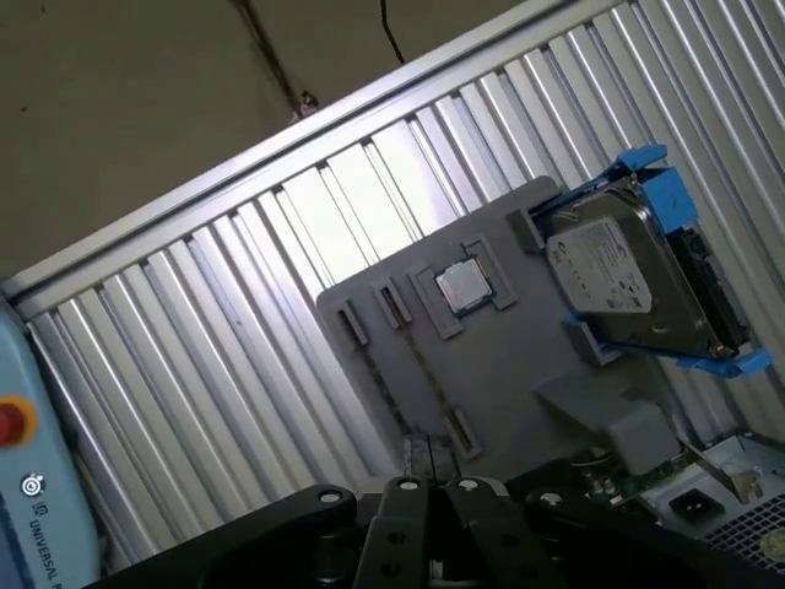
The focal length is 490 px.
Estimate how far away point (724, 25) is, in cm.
37.8
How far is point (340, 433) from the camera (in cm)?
37.9
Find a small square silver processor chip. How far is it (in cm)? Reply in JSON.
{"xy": [464, 287], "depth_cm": 35.9}
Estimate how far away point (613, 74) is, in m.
0.379
